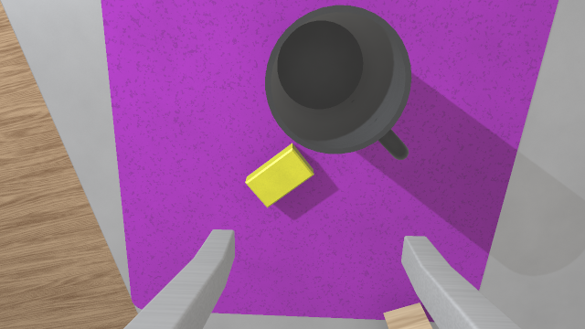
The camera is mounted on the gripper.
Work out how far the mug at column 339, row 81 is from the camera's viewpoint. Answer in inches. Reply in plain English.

Measured from the camera, the mug at column 339, row 81 is 11.5 in away.

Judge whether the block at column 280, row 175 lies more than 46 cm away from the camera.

no

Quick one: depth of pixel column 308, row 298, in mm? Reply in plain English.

The camera sees pixel column 308, row 298 at a depth of 365 mm.

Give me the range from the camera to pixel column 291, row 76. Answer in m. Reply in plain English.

The z-distance from the camera to pixel column 291, row 76 is 0.290 m.

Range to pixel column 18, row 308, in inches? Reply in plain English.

The depth of pixel column 18, row 308 is 54.7 in.

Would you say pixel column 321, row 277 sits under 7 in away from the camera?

no

